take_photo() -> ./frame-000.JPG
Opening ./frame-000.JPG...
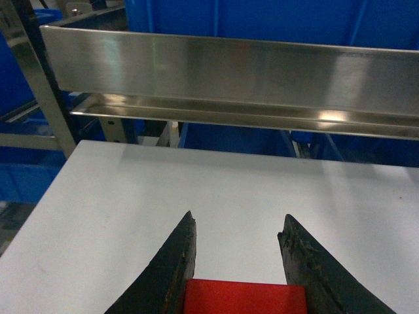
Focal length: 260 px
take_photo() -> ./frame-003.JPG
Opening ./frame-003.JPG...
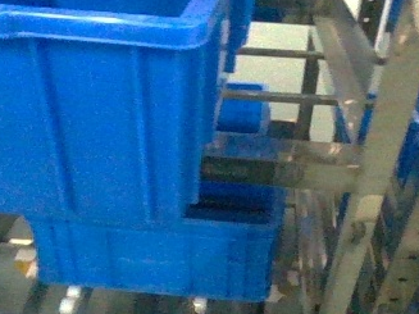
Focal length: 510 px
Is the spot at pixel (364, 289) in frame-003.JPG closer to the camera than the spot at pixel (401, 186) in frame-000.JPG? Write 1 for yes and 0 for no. 0
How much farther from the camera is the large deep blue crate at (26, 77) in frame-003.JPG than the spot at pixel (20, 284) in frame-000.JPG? 0.083 m
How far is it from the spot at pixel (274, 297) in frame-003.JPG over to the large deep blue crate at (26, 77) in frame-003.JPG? about 0.936 m
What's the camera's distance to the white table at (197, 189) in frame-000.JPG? about 0.360 m
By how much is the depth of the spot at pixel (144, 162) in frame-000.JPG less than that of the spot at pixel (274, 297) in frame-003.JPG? 0.768 m
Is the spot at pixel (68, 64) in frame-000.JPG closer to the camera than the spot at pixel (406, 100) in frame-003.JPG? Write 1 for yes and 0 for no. 1
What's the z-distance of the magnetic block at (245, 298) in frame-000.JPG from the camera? about 0.068 m
